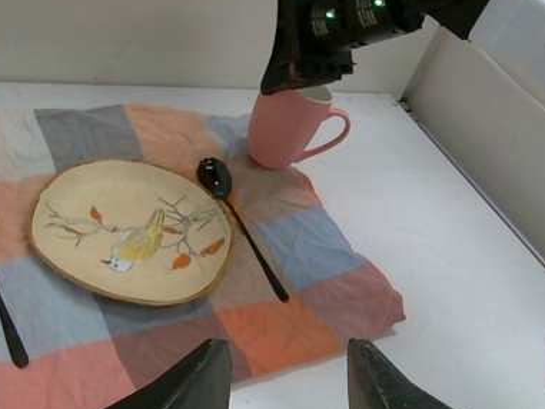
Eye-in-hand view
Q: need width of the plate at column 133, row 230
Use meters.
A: About 0.192m.
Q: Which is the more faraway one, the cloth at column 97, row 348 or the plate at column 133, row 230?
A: The plate.
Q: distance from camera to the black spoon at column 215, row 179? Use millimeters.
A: About 651mm.
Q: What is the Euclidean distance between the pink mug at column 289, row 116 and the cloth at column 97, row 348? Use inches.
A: About 12.8in.
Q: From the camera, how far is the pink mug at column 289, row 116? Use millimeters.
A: About 625mm.
